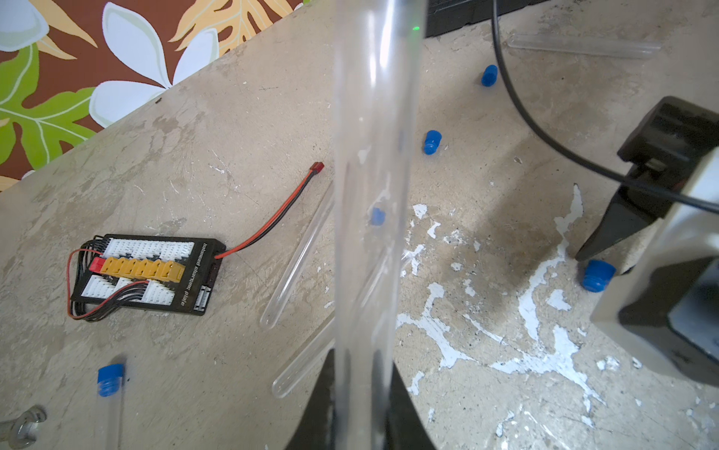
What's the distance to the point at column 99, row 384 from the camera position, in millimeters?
about 211mm

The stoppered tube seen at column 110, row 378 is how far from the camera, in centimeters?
about 21.3cm

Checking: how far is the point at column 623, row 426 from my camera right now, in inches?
about 6.4in

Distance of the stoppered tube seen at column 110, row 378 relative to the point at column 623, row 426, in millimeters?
about 385mm

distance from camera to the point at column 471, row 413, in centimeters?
about 17.7cm

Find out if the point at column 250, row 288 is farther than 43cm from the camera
no

